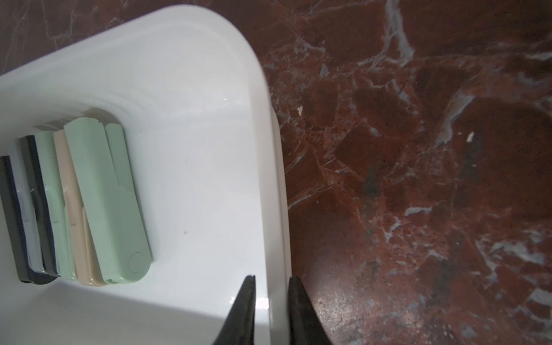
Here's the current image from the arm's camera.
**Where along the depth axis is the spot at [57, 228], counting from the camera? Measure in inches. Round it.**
about 8 in

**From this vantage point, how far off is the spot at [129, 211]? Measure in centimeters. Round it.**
about 18 cm

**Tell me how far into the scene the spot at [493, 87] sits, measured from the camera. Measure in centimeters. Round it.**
about 11 cm

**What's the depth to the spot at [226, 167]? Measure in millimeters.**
about 162 mm

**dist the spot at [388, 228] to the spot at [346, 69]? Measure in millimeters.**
about 104 mm

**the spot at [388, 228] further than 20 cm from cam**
no

